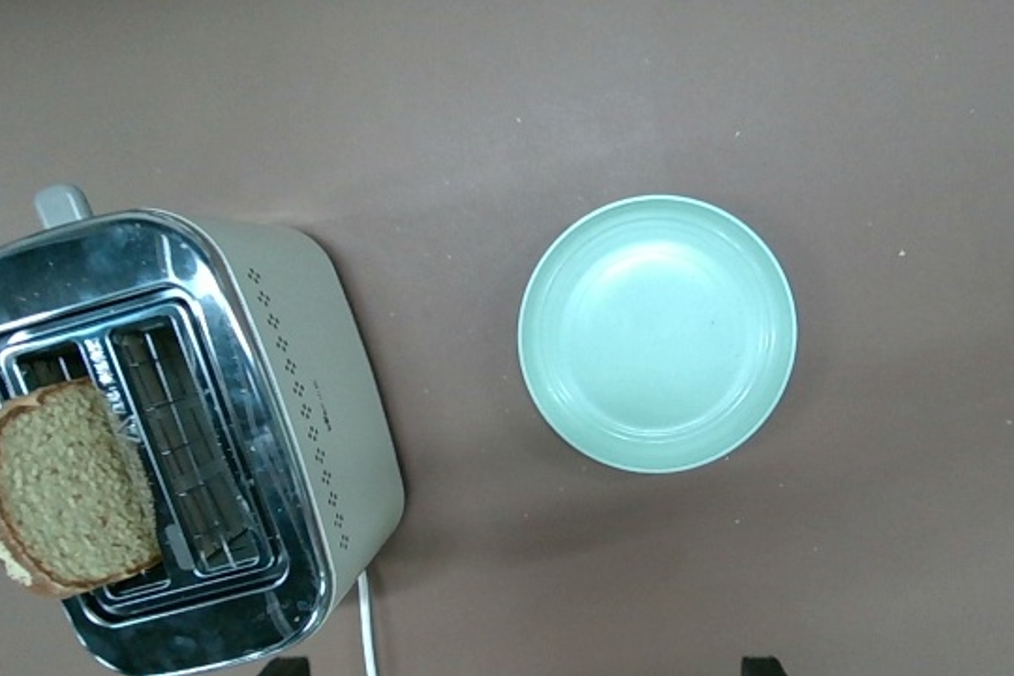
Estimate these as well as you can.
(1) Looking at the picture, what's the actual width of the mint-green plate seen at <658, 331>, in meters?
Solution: 0.200 m
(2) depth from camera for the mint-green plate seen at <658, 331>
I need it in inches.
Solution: 21.2 in
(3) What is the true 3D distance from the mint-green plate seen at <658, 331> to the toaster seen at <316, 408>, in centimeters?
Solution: 24.7 cm
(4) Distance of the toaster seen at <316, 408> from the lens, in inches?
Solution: 16.7 in
